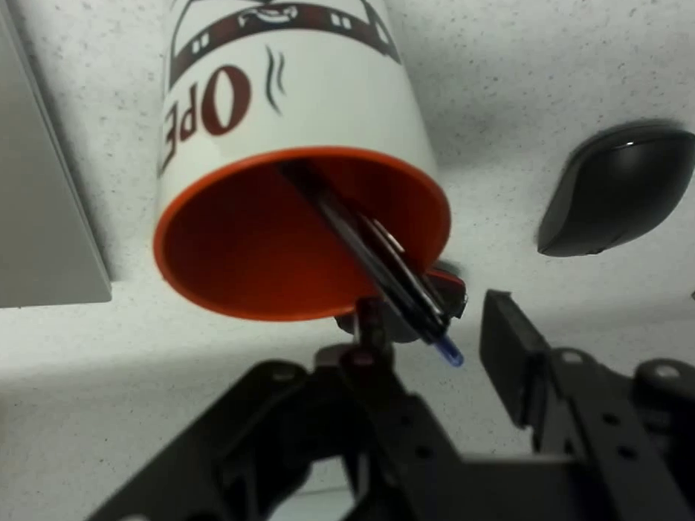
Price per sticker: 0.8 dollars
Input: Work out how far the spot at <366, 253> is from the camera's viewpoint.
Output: It's 6.6 inches away.
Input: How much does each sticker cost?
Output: Each sticker costs 0.8 dollars.
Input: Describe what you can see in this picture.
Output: A white mug with an orange-red inside and dark printing holds a slim, shiny item with a blue tip, on a speckled pale surface with a black computer mouse to the right, a flat grey object to the left and black gripper fingers at the bottom.
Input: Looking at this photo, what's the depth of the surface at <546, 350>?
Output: 5.3 inches.
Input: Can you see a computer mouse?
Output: Yes, a black one.
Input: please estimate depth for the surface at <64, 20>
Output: Looks like 7.2 inches.
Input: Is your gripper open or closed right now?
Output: The gripper is open, with a gap between its black fingers.
